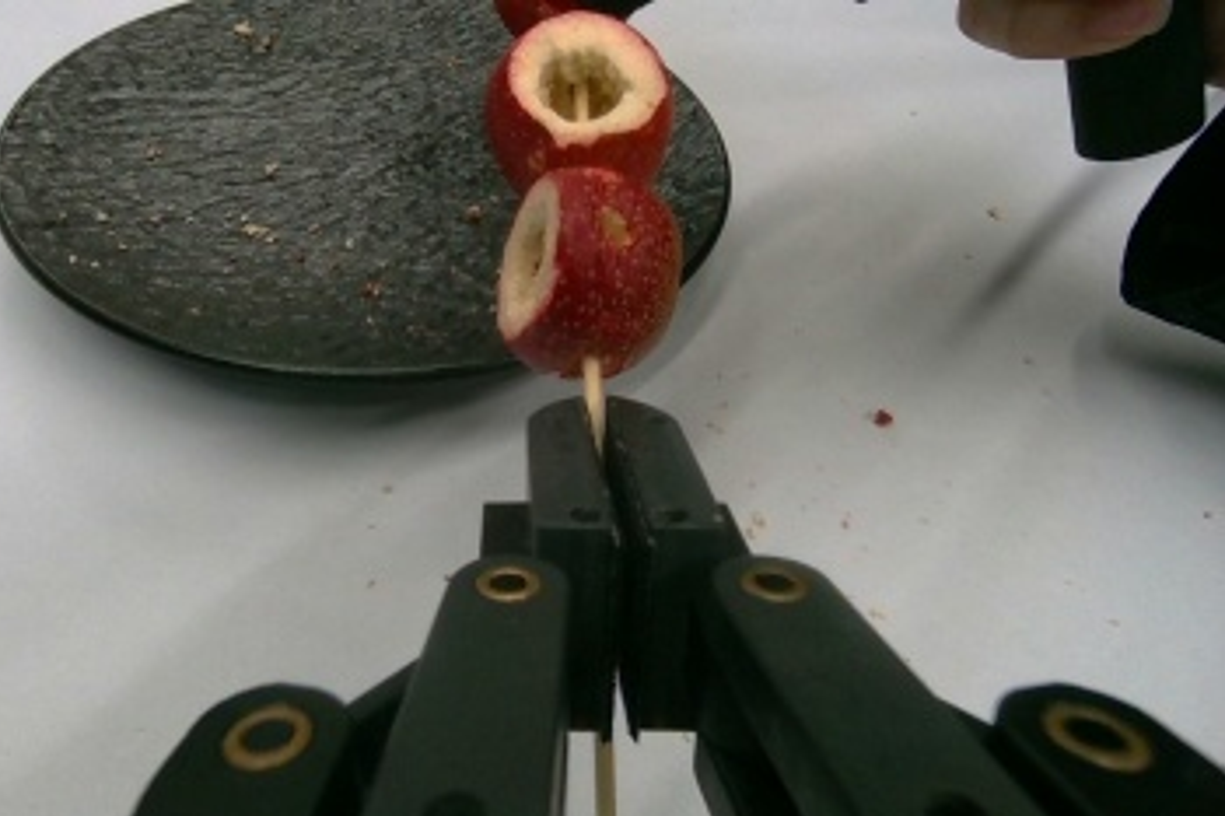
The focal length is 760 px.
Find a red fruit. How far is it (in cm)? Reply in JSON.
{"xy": [593, 253], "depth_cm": 8.5}
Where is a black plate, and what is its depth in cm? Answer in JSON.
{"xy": [253, 197], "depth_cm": 21.7}
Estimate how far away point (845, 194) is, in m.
0.264
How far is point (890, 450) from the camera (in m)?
0.189
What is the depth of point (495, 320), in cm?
18.4
